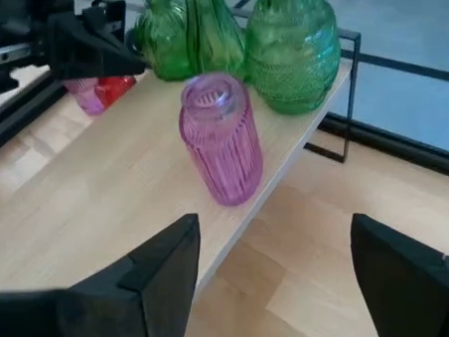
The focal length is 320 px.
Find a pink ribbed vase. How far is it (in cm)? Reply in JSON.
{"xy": [218, 127], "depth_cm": 18.8}
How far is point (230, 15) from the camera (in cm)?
26.4
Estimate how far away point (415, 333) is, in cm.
7.0
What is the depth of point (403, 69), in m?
1.689
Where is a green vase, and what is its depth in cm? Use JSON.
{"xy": [292, 44], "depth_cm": 22.3}
